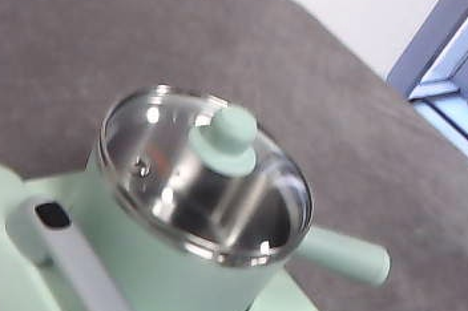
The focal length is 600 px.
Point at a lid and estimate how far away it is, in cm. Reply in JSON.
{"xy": [190, 162], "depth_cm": 39.0}
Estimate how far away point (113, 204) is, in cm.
36.7
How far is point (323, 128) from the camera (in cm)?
83.3
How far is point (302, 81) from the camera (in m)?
0.91
